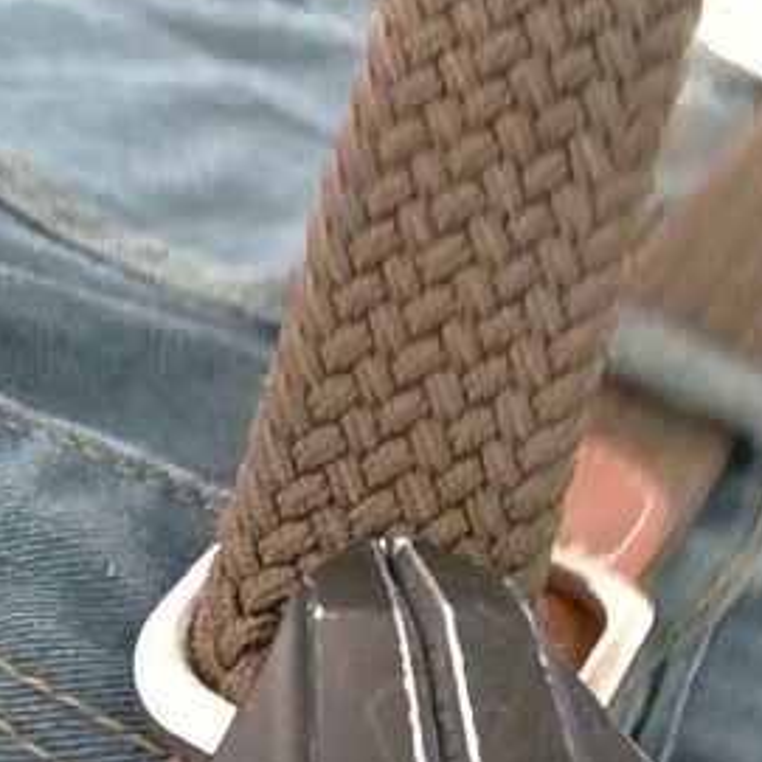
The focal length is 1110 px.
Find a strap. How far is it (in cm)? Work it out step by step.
Position in the image: (482, 212)
Edge pixels: (313, 215), (609, 303)
Size in pixels = sqrt((609 - 313)^2 + (303 - 215)^2) = 309 px
True size ≈ 2.7 cm
Depth = focal length * true size / size in pixels = 1110 * 2.7 / 309 = 9.7 cm
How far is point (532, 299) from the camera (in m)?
0.094
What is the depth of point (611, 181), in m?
0.096
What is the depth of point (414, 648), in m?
0.074
